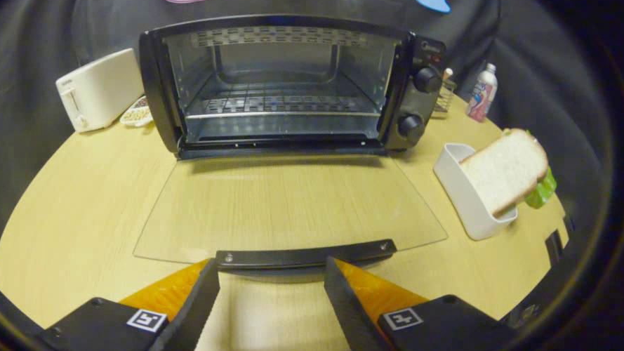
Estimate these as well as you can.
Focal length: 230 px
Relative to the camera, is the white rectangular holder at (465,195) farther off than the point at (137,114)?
no
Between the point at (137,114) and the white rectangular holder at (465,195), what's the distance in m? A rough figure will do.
0.57
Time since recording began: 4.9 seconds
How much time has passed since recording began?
4.9 seconds have passed since recording began.
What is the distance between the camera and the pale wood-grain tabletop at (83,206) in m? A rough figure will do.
0.20
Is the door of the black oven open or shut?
Open
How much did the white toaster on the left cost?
The photo can't show what the toaster cost, so I can't tell.
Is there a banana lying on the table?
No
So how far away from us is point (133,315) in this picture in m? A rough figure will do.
0.05
